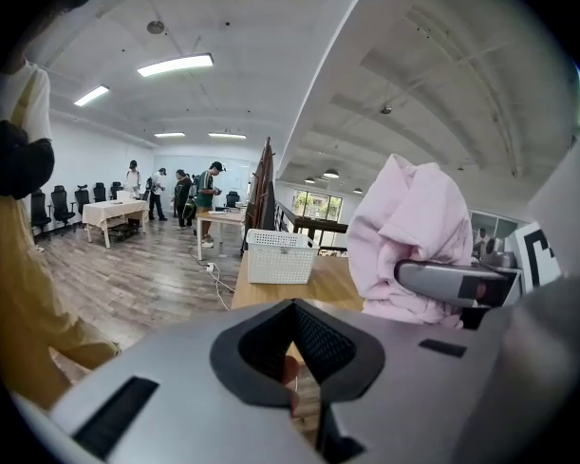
camera-to-white basket distance: 63 cm
